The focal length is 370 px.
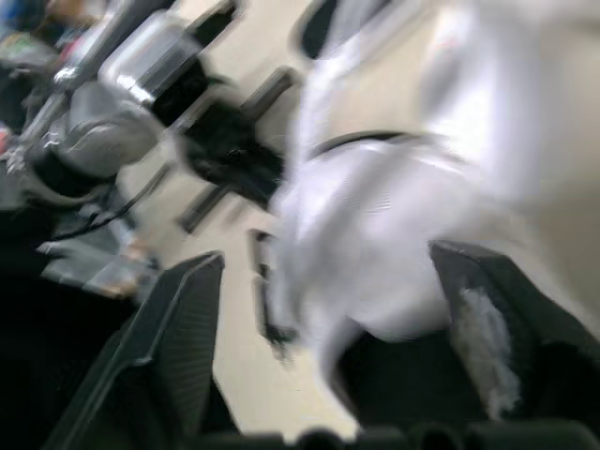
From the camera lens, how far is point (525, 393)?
6.4 centimetres

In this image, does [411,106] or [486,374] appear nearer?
[486,374]

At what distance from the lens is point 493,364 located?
0.231 ft

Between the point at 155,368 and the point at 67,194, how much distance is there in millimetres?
299

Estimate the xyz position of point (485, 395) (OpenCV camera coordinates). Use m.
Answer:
(0.038, 0.034, 0.075)

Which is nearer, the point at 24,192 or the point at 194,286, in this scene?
the point at 194,286

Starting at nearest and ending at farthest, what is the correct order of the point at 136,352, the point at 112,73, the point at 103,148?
1. the point at 136,352
2. the point at 112,73
3. the point at 103,148

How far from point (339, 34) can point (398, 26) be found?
0.042 m

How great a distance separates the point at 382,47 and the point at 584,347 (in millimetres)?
250

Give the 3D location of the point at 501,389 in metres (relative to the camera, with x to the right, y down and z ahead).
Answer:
(0.039, 0.030, 0.069)

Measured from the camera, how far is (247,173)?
21.6cm

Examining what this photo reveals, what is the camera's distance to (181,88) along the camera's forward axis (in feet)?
0.606

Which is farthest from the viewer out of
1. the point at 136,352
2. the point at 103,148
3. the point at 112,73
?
the point at 103,148

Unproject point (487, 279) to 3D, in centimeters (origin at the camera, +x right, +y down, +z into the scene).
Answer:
(3.7, 1.0, 7.1)

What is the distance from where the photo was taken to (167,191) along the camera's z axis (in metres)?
0.355

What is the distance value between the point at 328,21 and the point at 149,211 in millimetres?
236

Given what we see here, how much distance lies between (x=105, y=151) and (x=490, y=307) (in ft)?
0.901

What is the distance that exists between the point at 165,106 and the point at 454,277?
0.164 m

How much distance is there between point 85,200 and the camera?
316mm

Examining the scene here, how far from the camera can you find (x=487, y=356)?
7.2 cm

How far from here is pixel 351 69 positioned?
267 mm

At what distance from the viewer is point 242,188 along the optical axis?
22.0cm

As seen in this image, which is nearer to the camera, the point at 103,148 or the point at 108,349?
the point at 108,349
